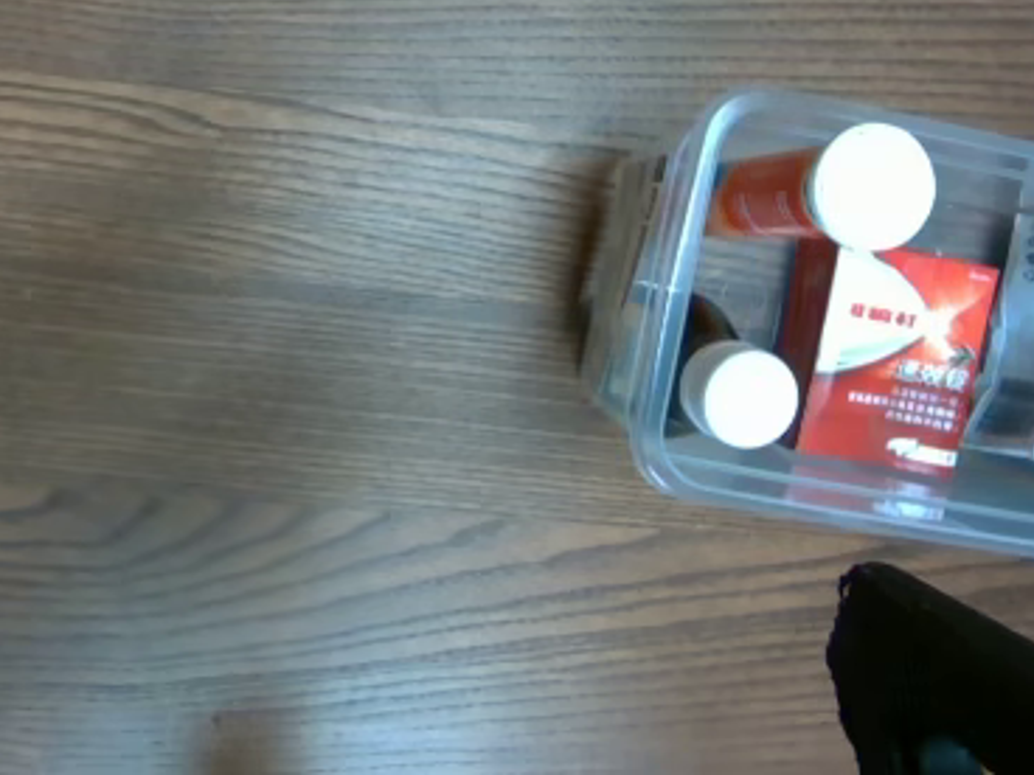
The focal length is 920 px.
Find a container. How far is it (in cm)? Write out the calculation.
Pixel: (1012, 509)
Endpoints: (920, 538), (989, 134)
Span in the image = √((989 − 920)² + (538 − 134)²) = 410 px
True span ≈ 14.0 cm
Depth = focal length × true span / span in the image = 920 × 14.0 / 410 = 31.4 cm
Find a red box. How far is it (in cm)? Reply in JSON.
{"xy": [886, 310], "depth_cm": 35.5}
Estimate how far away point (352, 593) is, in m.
0.377
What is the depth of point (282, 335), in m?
0.367
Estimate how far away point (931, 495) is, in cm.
33.4
